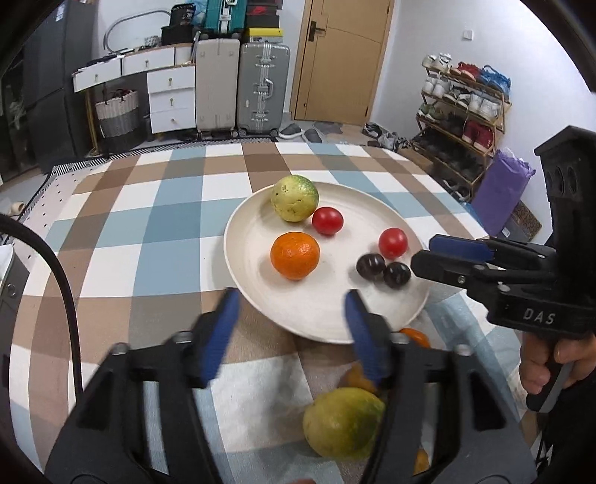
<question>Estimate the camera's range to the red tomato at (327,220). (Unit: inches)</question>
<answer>8.8 in</answer>
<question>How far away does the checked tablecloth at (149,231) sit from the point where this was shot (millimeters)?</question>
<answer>216 mm</answer>
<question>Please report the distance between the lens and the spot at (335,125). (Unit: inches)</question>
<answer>84.0 in</answer>
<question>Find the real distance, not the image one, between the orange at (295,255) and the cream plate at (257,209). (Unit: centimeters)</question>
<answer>8.7 cm</answer>
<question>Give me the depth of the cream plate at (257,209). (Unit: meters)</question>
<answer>0.239 m</answer>
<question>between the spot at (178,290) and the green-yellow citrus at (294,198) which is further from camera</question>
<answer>the green-yellow citrus at (294,198)</answer>
